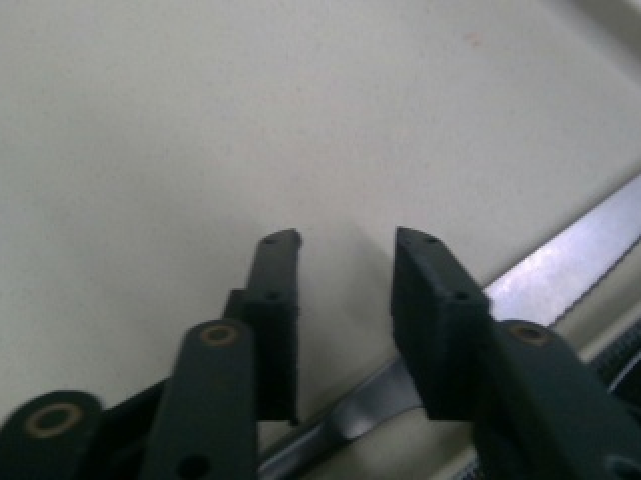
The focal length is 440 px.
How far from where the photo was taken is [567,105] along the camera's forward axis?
0.127 metres

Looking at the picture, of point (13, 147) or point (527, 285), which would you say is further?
point (13, 147)

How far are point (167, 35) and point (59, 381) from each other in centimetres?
12.0

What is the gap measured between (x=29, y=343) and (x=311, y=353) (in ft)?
0.306

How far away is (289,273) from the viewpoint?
0.085 meters

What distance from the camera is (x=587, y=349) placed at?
10.5 centimetres

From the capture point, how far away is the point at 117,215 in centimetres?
14.0

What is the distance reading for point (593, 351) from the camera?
0.102 m

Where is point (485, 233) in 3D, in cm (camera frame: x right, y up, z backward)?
(4.7, 0.2, -12.7)

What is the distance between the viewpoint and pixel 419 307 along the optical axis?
0.083 metres

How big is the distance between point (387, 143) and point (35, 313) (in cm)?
12.7

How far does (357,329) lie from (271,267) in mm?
51

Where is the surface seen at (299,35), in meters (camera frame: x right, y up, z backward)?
(-0.007, 0.066, -0.140)

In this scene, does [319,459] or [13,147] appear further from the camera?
[13,147]

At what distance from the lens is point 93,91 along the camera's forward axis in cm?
14.6

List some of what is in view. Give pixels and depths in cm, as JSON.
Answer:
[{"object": "serrated blade", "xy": [603, 235], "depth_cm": 12.1}]

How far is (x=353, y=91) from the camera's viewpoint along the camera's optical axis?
136 millimetres
